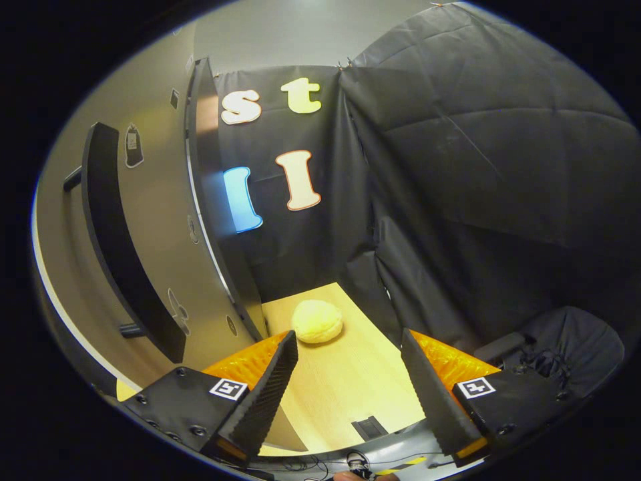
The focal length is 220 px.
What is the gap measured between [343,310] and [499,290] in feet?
1.790

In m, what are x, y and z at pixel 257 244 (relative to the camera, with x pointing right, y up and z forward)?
(-0.271, -0.017, 0.888)

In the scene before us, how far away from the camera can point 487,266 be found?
0.467m

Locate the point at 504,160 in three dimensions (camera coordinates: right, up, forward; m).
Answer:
(0.390, 0.206, 0.304)

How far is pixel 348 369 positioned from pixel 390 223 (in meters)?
0.660

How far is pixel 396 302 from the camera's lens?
910 mm

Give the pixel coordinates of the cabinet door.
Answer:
(147,220)

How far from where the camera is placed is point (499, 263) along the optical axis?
1.394 ft

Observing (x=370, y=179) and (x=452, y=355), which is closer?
(x=452, y=355)

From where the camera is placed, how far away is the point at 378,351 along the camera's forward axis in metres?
0.542

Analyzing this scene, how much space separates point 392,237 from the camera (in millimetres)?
869

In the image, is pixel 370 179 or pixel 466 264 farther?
pixel 370 179

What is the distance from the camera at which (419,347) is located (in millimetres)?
104

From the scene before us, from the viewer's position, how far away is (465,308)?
0.597 m

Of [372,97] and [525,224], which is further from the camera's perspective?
[372,97]

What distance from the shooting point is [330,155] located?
3.052ft

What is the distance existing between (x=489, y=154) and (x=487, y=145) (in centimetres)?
2.5

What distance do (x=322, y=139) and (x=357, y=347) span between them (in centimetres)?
97.2
